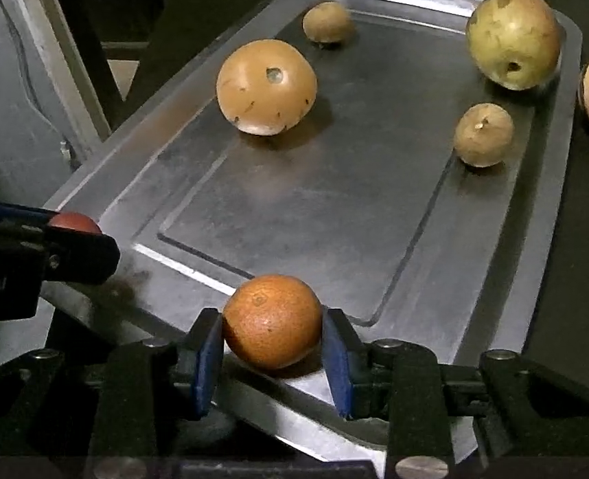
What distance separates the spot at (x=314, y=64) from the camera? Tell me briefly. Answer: Estimated at 29.0 cm.
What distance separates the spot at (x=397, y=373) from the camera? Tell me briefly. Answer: Estimated at 8.9 cm.
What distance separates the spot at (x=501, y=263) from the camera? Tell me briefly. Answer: Estimated at 19.1 cm.
